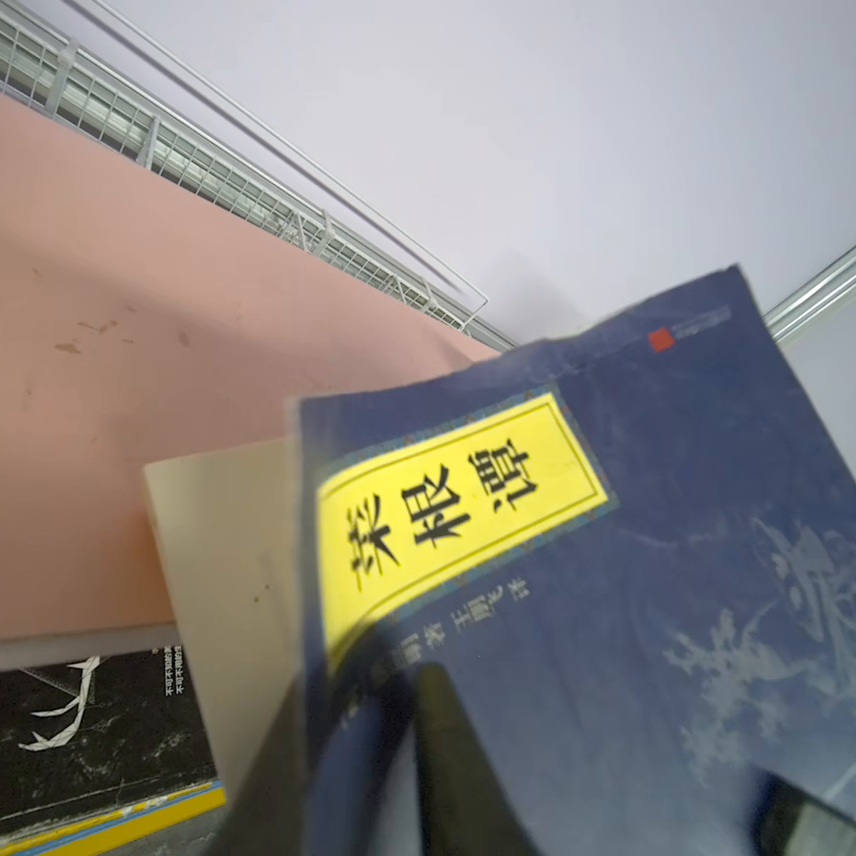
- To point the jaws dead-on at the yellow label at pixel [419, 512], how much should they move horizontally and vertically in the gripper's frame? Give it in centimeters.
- Right: 1.3 cm, up: 2.8 cm.
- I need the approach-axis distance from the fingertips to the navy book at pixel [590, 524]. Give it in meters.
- 0.028 m.
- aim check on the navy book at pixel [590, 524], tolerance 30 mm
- No.
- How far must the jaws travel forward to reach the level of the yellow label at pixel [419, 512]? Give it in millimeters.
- 19 mm.
